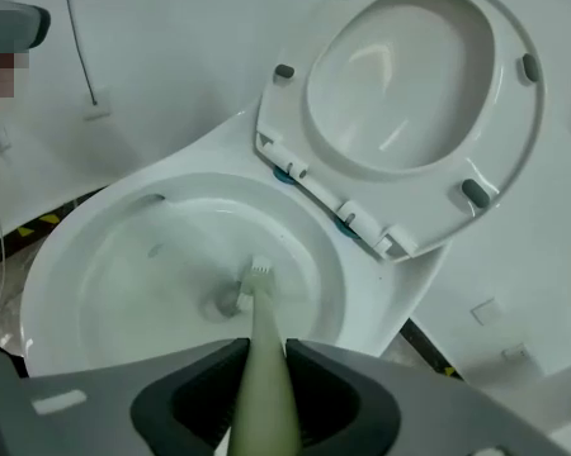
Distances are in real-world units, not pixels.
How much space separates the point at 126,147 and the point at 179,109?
0.25 metres

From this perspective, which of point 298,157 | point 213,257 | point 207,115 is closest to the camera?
point 298,157

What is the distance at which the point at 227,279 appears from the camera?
14.88 inches

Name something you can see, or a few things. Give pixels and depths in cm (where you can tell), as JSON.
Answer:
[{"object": "drain", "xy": [222, 298], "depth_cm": 36.6}, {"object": "pale green toilet brush handle", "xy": [258, 428]}]

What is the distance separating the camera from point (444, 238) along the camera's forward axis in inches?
8.03

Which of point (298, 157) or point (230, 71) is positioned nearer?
point (298, 157)

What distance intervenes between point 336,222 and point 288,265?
11.0 cm

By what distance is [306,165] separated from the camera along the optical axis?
1.000 ft

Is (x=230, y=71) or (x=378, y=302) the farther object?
(x=230, y=71)

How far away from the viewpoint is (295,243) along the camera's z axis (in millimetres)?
337

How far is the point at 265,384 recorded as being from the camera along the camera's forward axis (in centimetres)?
7.6

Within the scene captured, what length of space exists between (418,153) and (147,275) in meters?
0.42

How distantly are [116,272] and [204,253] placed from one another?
15.9cm

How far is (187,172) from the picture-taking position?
0.888 ft

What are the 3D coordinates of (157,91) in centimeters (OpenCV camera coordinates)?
(-43.2, -49.5, 51.9)

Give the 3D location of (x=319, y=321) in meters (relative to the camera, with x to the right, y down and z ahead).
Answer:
(0.049, 0.130, 0.250)

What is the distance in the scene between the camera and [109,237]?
0.21 m

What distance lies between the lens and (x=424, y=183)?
0.686 ft
